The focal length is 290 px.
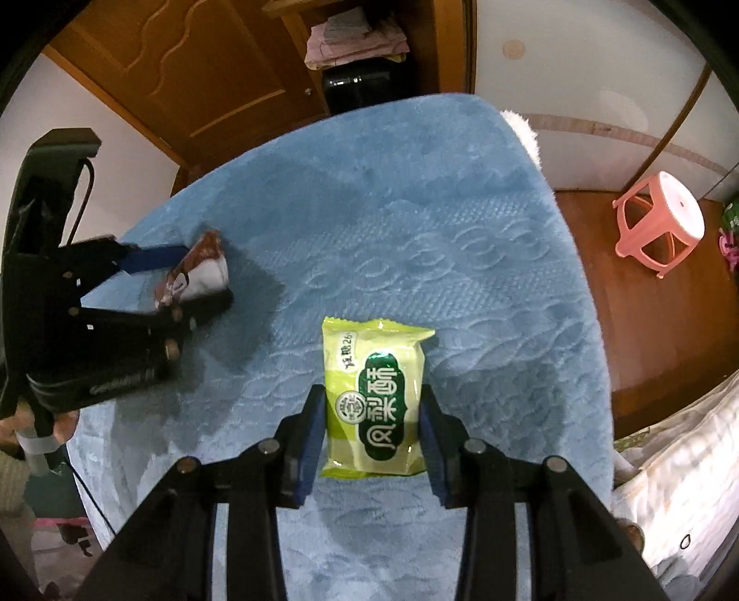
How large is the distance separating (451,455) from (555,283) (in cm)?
10.9

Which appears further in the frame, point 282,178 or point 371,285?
point 282,178

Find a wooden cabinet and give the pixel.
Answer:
(194, 69)

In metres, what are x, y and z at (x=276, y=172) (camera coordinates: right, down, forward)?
(-0.067, -0.105, 0.175)

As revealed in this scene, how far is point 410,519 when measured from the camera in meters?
0.12

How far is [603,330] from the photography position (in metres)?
0.68

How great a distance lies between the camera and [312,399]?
0.10 metres

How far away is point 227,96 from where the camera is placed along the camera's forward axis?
0.81 meters

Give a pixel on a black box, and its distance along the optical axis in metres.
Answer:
(364, 88), 0.580 metres

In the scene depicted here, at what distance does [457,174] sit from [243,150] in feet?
4.42

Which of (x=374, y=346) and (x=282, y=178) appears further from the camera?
(x=282, y=178)

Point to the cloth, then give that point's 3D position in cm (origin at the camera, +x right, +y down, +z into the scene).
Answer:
[415,208], at (2.6, -6.2, 14.8)

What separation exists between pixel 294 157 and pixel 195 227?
95 mm

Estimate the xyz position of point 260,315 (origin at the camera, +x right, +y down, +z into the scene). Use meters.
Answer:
(-0.064, -0.002, 0.157)

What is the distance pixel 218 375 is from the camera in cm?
15.7

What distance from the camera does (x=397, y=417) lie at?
0.10 metres

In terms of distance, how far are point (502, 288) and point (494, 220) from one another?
39mm

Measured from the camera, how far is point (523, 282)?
0.426 feet

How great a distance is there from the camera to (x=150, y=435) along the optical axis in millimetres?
165

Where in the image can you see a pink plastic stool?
(660, 222)

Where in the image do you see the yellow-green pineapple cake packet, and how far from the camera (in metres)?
[377,397], 0.107 metres
